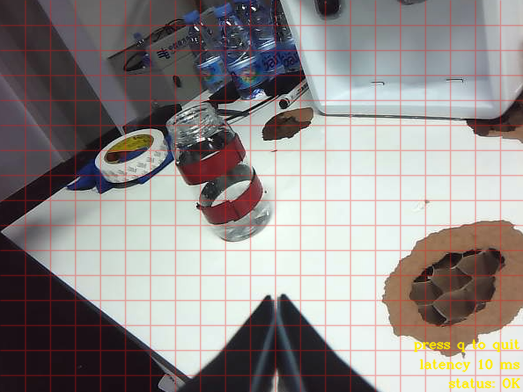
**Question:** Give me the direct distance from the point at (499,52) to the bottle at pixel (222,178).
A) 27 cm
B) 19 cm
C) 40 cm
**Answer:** A) 27 cm

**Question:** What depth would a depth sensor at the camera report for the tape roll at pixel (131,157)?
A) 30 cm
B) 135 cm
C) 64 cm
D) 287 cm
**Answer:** C) 64 cm

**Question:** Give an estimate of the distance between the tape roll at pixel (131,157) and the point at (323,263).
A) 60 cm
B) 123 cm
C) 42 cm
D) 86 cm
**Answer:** C) 42 cm

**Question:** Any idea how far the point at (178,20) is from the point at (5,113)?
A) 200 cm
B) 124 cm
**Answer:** A) 200 cm

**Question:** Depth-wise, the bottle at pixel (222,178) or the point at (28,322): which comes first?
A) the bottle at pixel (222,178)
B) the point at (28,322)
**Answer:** A) the bottle at pixel (222,178)

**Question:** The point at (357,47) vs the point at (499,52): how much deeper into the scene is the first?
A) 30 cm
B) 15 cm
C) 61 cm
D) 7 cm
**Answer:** B) 15 cm

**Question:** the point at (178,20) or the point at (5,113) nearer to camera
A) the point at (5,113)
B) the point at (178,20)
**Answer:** B) the point at (178,20)

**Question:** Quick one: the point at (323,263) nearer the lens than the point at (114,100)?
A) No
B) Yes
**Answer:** B) Yes

